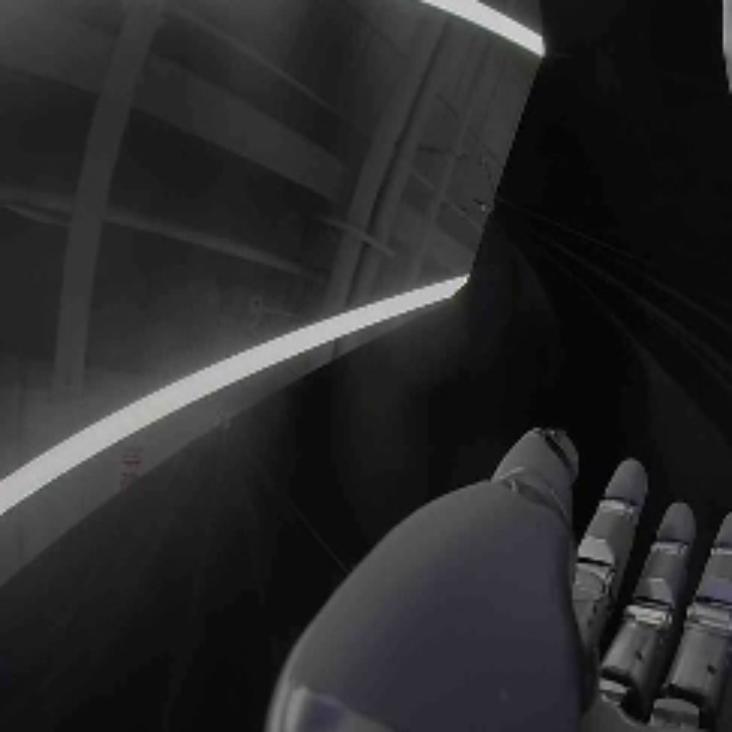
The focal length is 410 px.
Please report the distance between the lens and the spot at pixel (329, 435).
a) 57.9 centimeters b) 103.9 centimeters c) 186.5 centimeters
b

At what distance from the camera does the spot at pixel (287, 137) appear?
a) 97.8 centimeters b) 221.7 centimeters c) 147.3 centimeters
b

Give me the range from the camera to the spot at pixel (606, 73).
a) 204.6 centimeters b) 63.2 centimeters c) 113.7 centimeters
c

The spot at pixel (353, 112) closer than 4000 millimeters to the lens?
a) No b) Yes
b

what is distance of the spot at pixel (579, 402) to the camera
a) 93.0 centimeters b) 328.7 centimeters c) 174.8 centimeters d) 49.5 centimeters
a

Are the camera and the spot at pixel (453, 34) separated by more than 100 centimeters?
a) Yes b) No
a

